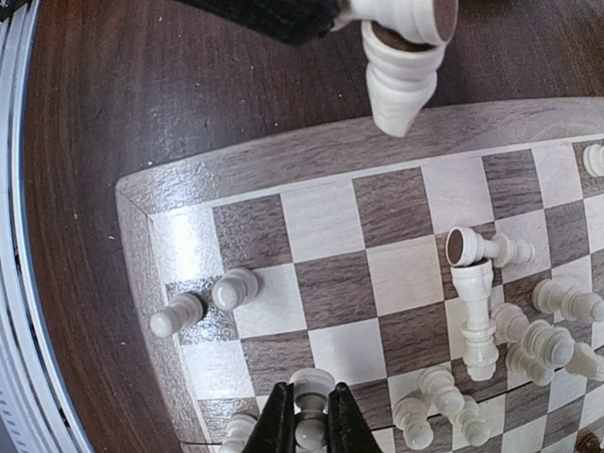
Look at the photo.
Q: Compare pixel [99, 163] with pixel [518, 423]: which one is closer to the camera? Answer in a sentence.
A: Of pixel [99, 163] and pixel [518, 423], the lower depth value goes to pixel [518, 423].
Q: which one is more distant pixel [166, 357] or pixel [57, 52]
Answer in a sentence.
A: For pixel [166, 357] versus pixel [57, 52], the deeper object is pixel [57, 52].
Q: What's the camera depth reading for pixel [173, 183]? Roughly is fine. Answer in a sentence.
A: The camera sees pixel [173, 183] at a depth of 14 cm.
Q: Which sits closer to the camera, pixel [554, 127] or pixel [56, 106], in this frame? Answer in a sentence.
A: Between pixel [56, 106] and pixel [554, 127], the nearer to the camera turns out to be pixel [554, 127].
